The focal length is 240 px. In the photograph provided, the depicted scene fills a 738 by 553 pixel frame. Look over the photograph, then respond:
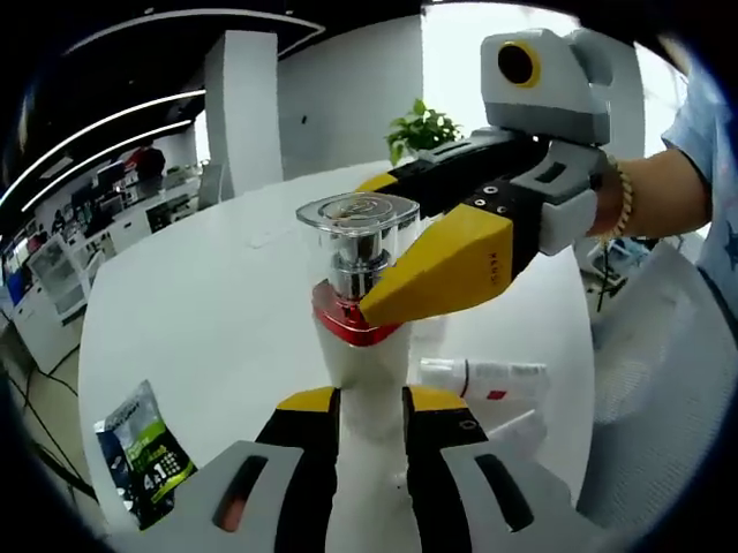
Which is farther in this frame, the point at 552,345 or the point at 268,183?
the point at 268,183

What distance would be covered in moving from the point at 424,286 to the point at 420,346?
185 millimetres

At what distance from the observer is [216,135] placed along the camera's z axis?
2.070m

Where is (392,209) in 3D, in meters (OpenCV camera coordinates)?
(0.007, -0.023, 0.081)

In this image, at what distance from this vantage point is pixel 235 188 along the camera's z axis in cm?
232.6

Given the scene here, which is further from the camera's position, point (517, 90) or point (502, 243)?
point (517, 90)

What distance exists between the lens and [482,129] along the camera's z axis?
128mm

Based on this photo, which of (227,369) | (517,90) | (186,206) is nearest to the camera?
(517,90)

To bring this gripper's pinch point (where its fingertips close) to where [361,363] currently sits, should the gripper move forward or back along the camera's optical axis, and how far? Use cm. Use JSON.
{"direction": "back", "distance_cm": 3.0}

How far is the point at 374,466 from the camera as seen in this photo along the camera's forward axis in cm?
13.5

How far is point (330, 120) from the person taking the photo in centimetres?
264.1

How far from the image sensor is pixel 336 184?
0.922m

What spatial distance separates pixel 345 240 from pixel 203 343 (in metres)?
0.263

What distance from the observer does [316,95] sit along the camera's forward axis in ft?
8.314

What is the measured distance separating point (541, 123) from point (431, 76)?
8.894 ft

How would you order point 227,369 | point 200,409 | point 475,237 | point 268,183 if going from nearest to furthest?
point 475,237 < point 200,409 < point 227,369 < point 268,183

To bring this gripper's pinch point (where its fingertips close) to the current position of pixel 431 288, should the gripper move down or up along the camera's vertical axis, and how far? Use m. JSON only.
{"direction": "up", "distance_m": 0.047}

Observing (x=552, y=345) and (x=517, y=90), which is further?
(x=552, y=345)

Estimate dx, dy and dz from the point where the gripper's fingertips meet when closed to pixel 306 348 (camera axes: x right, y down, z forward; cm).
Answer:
(-6.5, 2.2, 10.9)

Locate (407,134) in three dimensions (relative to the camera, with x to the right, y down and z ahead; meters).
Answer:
(0.156, -0.648, 0.971)

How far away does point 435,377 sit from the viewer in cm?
17.9

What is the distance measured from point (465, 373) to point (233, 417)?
19.9 centimetres

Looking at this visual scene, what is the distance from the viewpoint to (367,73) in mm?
2115

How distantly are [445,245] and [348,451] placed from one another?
0.163 metres

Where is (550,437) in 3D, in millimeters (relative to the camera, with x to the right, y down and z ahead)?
(148, 135, 130)

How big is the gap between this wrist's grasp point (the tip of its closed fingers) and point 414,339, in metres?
0.126

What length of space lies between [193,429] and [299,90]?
3.804 metres
